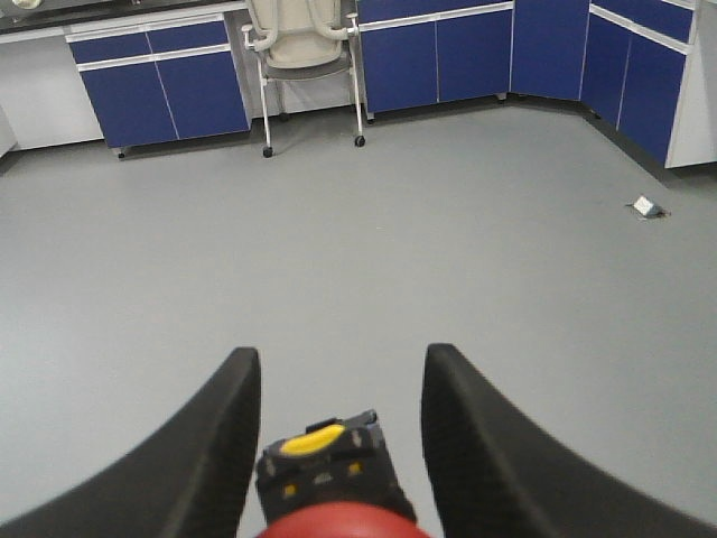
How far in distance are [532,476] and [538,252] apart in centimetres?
191.8

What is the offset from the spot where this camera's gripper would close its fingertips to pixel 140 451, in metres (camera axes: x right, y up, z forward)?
(-0.028, 0.002, -0.044)

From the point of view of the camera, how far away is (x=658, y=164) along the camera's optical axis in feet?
7.522

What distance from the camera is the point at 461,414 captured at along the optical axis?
0.300 ft

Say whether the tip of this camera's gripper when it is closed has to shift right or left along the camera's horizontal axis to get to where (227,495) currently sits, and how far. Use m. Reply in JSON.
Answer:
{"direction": "left", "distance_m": 0.018}

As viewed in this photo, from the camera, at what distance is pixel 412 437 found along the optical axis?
4.348 feet

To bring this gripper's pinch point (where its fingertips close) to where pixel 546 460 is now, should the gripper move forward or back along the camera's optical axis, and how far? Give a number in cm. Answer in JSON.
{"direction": "back", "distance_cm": 4.4}

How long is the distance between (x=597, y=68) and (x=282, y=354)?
78.23 inches

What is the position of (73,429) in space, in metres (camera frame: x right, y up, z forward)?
(-0.718, -0.490, 1.483)

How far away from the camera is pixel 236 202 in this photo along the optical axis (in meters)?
2.471

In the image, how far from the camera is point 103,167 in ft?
9.912

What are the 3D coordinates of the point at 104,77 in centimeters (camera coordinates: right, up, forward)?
(-121.5, 85.2, 283.2)

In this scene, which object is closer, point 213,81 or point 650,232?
point 650,232

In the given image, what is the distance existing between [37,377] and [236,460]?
6.079 ft

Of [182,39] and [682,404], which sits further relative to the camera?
[182,39]

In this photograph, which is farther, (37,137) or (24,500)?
(37,137)

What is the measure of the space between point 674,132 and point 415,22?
133.3 cm

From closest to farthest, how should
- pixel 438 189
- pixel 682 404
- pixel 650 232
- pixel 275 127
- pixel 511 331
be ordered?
pixel 682 404
pixel 511 331
pixel 650 232
pixel 438 189
pixel 275 127

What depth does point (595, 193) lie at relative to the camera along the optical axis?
7.087 ft

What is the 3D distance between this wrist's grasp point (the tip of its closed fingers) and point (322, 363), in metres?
1.476

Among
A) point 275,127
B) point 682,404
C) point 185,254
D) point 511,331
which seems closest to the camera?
point 682,404

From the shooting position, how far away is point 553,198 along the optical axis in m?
2.164

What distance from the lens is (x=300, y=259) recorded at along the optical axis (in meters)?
2.025

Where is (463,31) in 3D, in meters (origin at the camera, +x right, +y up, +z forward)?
(0.607, 1.088, 2.826)

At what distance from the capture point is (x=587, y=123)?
2717mm

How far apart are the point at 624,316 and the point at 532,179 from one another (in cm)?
87.0

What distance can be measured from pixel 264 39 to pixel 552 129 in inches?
57.21
